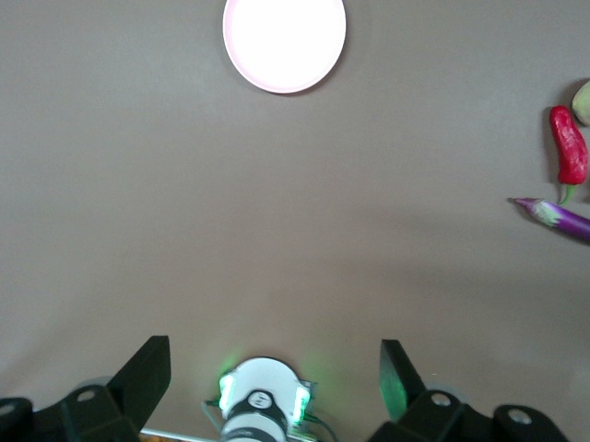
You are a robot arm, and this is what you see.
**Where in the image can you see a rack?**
I don't see the rack anywhere in the frame.

